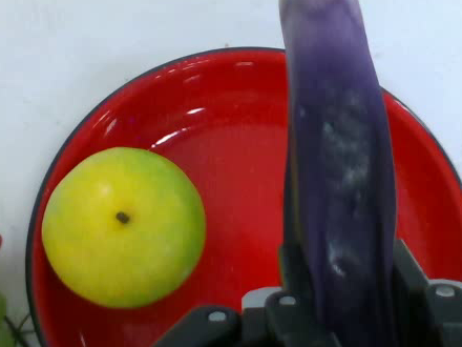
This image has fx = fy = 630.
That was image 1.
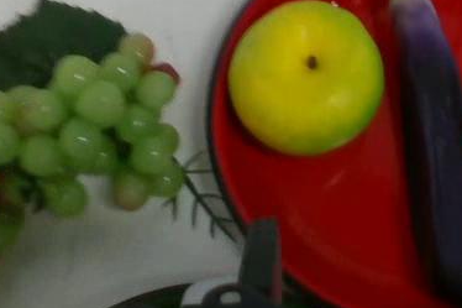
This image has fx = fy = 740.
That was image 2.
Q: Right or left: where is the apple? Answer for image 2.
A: right
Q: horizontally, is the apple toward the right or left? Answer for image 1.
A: left
